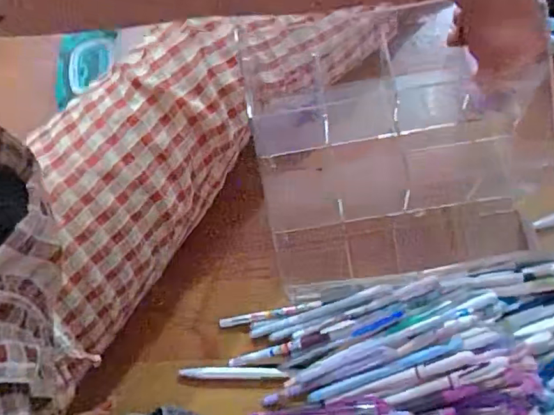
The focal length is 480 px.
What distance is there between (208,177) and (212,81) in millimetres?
96

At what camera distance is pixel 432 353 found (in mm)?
407

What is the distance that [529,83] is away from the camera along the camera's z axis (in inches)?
15.96

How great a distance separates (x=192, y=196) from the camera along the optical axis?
18.93 inches

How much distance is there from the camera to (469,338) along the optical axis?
406mm

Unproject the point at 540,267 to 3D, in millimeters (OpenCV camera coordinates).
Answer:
(252, 58, 441)

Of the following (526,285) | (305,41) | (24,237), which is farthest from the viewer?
(305,41)

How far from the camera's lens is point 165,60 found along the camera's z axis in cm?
46.2

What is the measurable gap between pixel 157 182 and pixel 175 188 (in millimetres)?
19

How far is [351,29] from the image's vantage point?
531 mm

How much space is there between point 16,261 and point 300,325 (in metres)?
0.312

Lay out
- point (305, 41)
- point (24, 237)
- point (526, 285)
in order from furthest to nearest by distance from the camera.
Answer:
1. point (305, 41)
2. point (526, 285)
3. point (24, 237)

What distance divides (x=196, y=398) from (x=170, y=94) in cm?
30.0

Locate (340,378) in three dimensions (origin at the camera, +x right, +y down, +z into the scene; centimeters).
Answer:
(5.8, 15.7, 43.5)

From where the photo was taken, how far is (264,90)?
49.4 cm

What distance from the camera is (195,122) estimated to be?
0.467m

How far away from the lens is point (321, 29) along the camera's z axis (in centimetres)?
52.2

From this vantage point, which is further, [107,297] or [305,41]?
[305,41]

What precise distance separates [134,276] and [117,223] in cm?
6.0

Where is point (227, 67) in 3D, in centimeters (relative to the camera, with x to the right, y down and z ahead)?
(-4.8, -13.8, 47.7)

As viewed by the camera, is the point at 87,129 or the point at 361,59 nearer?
the point at 87,129

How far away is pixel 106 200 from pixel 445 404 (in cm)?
34.2

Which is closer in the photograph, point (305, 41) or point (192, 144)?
point (192, 144)
